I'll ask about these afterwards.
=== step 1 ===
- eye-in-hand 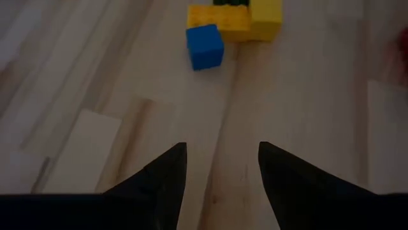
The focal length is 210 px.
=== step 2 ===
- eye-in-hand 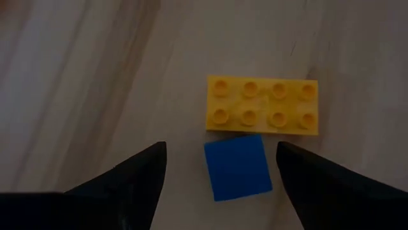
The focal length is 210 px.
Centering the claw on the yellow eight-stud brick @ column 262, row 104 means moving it 0.8 inches right and 0.9 inches up.
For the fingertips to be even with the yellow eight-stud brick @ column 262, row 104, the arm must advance 0.6 inches.
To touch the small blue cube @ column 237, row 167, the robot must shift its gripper 0.2 inches right, 0.2 inches down and 0.3 inches back.
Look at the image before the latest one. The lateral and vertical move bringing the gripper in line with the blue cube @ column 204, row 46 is 0.5 inches left and 2.0 inches up.
